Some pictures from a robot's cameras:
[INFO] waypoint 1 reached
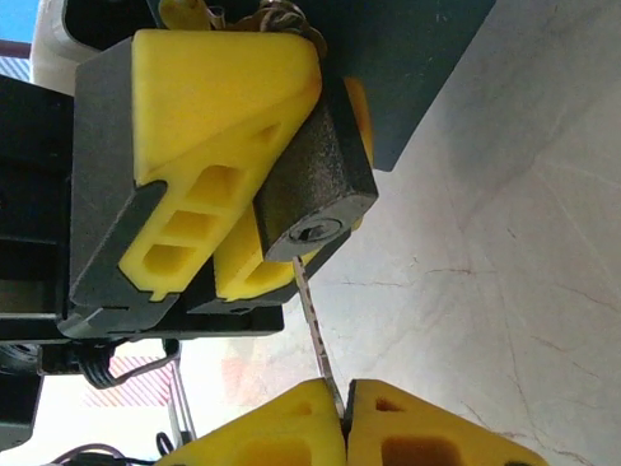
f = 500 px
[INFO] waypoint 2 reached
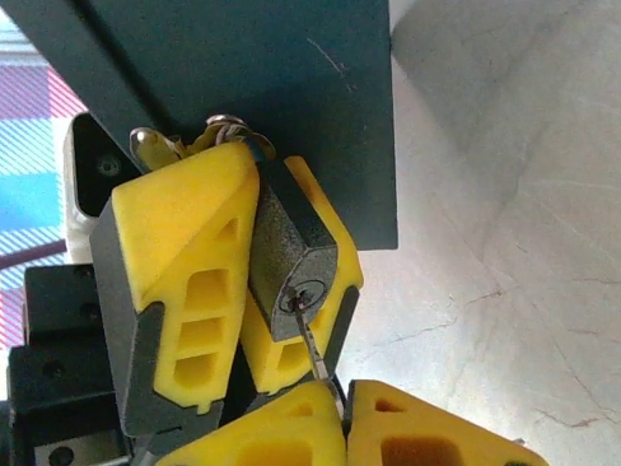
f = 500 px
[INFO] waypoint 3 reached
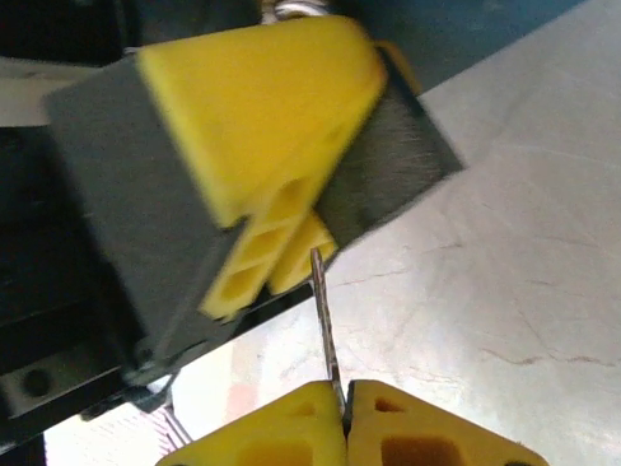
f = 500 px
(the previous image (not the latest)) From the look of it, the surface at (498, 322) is 19.7 centimeters from the camera.
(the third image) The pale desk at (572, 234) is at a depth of 16.4 centimeters.
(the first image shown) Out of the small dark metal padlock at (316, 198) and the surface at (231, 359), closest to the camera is the small dark metal padlock at (316, 198).
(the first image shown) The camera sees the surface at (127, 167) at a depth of 9.6 centimeters.
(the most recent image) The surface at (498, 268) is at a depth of 19.4 centimeters.
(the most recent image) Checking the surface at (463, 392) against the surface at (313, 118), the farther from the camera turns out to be the surface at (463, 392).
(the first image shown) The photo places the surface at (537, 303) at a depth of 14.3 centimeters.
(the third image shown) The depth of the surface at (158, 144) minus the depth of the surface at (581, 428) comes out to -8.4 centimeters.
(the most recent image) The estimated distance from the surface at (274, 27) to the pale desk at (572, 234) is 12.8 centimeters.
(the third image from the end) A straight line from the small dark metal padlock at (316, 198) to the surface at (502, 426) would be 10.4 centimeters long.
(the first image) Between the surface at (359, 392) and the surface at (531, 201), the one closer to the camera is the surface at (359, 392).
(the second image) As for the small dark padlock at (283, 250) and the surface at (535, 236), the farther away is the surface at (535, 236).
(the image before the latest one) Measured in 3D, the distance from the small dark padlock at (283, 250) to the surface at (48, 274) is 9.5 centimeters.
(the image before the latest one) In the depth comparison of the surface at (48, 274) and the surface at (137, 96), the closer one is the surface at (137, 96).
